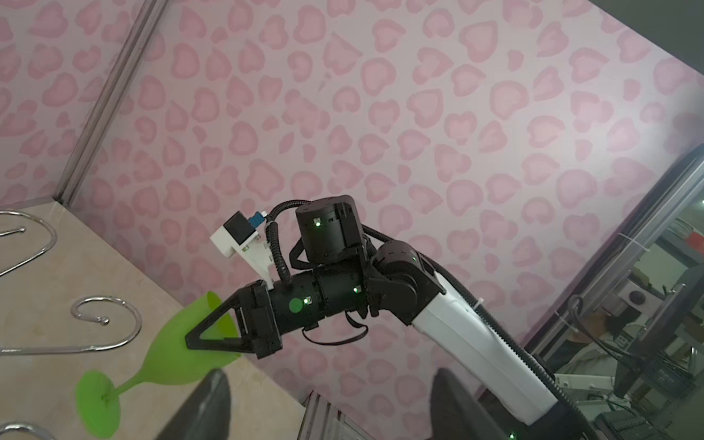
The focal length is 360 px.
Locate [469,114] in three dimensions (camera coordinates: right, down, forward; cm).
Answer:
(23.0, -19.9, 71.5)

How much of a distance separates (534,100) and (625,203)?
0.245 m

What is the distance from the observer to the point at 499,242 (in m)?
0.759

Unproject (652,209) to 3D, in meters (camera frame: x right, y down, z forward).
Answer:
(0.541, -0.022, 0.690)

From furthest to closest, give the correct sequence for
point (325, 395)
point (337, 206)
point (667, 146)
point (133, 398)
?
point (325, 395), point (667, 146), point (133, 398), point (337, 206)

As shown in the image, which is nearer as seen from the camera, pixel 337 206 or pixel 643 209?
pixel 337 206

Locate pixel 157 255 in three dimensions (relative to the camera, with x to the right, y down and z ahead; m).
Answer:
(-0.465, 0.076, 0.836)

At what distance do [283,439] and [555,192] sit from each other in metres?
0.680

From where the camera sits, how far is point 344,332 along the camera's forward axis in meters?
0.832

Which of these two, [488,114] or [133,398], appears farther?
[488,114]

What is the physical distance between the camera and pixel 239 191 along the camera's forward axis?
788 millimetres

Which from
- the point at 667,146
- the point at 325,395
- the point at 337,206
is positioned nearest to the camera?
the point at 337,206

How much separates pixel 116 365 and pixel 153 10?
25.05 inches

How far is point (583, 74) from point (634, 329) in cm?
43.7

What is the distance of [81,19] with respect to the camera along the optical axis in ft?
1.915

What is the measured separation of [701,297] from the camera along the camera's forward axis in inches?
21.74

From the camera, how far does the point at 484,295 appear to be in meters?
0.785

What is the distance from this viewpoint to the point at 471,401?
8.4cm

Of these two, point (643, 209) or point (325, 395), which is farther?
point (325, 395)

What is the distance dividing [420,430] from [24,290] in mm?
818

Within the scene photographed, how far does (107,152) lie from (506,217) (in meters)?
0.891

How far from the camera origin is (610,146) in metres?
0.699

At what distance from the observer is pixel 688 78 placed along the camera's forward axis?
2.175 ft
